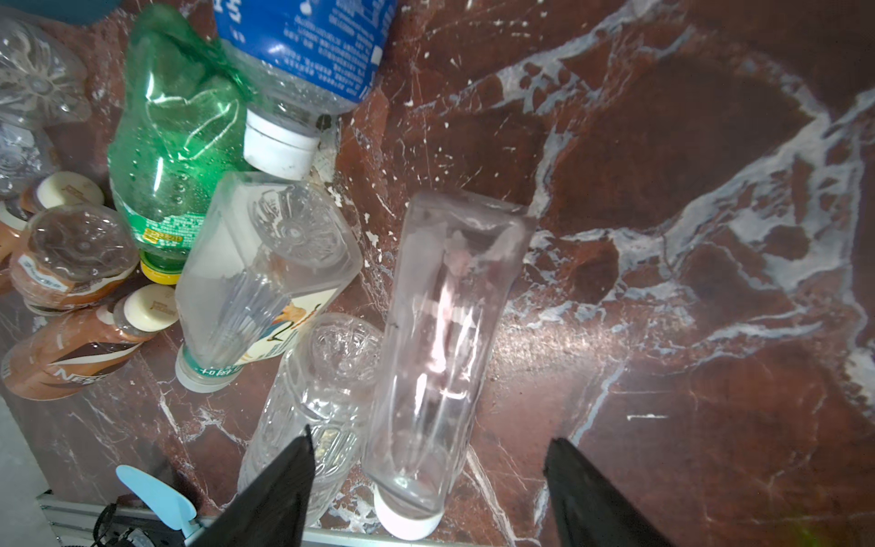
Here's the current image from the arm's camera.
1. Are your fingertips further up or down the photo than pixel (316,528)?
up
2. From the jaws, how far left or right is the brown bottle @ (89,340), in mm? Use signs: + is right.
-253
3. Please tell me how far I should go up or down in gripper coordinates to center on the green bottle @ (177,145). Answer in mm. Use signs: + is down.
-75
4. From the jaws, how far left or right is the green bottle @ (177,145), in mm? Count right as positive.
-109
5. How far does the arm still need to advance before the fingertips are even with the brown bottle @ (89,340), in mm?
130
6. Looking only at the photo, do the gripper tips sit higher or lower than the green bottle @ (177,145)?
lower
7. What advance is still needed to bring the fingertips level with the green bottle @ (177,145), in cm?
8.8
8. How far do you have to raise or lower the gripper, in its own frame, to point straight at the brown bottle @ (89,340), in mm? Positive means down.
58
